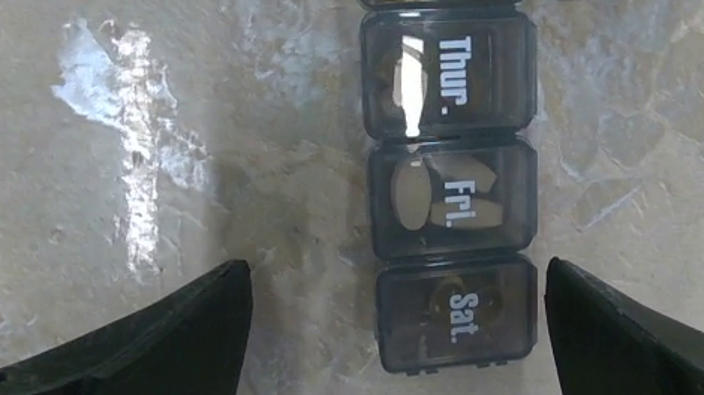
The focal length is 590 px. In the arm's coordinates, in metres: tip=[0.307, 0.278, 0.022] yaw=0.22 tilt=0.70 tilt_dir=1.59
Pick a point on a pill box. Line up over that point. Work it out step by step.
Pill box: pixel (451, 208)
Spot straight below the gripper: (397, 272)
Offset right in the picture: about 0.011 m
Offset up in the picture: about 0.019 m
Picture right, in the arm's axes = (cos(yaw), sin(yaw)) = (cos(0.22), sin(0.22)) = (0.976, 0.218)
Picture up, in the arm's axes = (-sin(yaw), cos(yaw)) = (-0.218, 0.976)
Move = offset right * picture right + offset up * picture up = 0.011 * (0.976, 0.218) + 0.019 * (-0.218, 0.976) = (0.007, 0.021) m
Goal = tip + move = (0.307, 0.278) + (0.007, 0.021) = (0.314, 0.299) m
Distance to move = sqrt(0.007^2 + 0.021^2) = 0.022 m
Lined up before the move (within 0.02 m)? 0.022 >= 0.02, so no
